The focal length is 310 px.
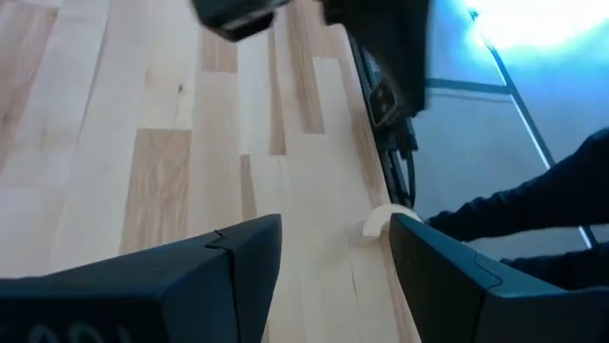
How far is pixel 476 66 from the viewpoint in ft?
5.965

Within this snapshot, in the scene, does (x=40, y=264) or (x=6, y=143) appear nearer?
(x=40, y=264)

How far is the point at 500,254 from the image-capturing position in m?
1.185

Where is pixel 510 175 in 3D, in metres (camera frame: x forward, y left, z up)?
(1.456, -0.966, -0.005)

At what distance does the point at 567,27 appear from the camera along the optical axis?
225.6 cm

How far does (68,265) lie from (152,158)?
0.323 ft

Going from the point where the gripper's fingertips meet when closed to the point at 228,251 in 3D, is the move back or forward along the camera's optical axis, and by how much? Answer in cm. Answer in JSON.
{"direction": "back", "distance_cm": 4.2}

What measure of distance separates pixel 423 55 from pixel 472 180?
1.405 metres

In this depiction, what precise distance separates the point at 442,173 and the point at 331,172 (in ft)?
3.934

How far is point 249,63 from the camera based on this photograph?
34.1 centimetres

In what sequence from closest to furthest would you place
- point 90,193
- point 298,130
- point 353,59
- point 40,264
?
point 40,264 → point 90,193 → point 298,130 → point 353,59

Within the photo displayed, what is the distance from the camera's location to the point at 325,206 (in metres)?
0.283

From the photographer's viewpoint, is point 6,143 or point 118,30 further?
point 118,30

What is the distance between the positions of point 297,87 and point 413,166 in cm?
15.1

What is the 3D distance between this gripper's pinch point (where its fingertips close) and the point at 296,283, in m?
0.153

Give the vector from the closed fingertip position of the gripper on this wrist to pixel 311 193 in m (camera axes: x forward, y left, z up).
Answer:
(0.176, 0.006, 0.001)

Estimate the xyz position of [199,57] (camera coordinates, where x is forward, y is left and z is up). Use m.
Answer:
(0.328, 0.115, 0.125)

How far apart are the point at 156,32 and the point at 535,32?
8.693 feet

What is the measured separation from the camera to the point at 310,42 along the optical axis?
0.381m

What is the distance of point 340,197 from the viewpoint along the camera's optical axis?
0.291m

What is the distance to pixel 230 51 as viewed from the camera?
0.342 meters

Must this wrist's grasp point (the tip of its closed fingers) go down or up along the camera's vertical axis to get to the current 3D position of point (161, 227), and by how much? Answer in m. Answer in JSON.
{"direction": "down", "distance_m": 0.022}

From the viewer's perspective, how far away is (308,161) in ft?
0.987

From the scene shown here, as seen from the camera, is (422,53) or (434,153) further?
(434,153)

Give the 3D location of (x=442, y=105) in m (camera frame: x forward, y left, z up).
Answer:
(1.573, -0.688, 0.355)

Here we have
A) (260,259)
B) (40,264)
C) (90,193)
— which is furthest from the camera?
(90,193)

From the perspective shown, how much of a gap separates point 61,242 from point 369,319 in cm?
23.8
